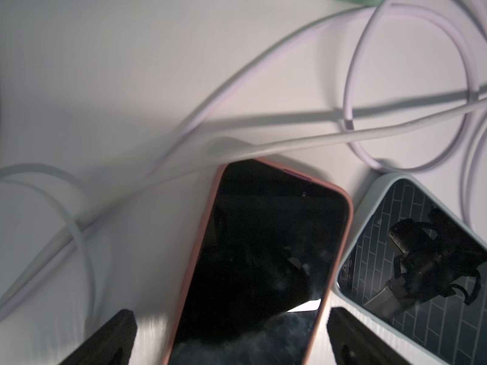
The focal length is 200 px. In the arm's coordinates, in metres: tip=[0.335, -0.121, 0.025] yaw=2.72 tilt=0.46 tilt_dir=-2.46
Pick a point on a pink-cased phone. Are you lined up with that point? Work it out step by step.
Pink-cased phone: pixel (262, 252)
Going straight down, the gripper lands at: (233, 301)
Gap right in the image ≈ 0.016 m
Gap up in the image ≈ 0.021 m
Image right, in the arm's axes = (cos(yaw), sin(yaw)) = (cos(2.72), sin(2.72)) = (-0.912, 0.409)
Image up, in the arm's axes = (-sin(yaw), cos(yaw)) = (-0.409, -0.912)
Move = gap right · image right + gap up · image up = 0.016 · (-0.912, 0.409) + 0.021 · (-0.409, -0.912) = (-0.023, -0.013) m
New position = tip + move = (0.335, -0.121) + (-0.023, -0.013) = (0.312, -0.134) m
Distance to move = √((-0.023)² + (-0.013)²) = 0.026 m
Lined up (within 0.02 m)? 0.026 ≥ 0.02, so no
